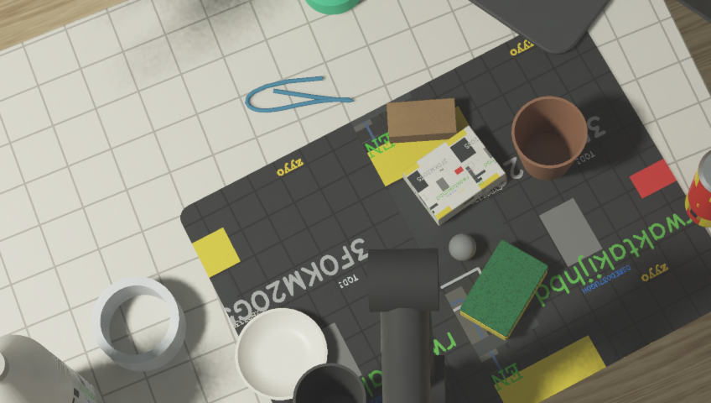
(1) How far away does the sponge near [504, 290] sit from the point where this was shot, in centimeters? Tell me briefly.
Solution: The depth is 191 cm.
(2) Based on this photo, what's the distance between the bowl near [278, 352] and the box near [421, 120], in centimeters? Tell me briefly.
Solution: Somewhere around 30 cm.
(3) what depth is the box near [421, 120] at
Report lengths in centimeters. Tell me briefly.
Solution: Around 197 cm.
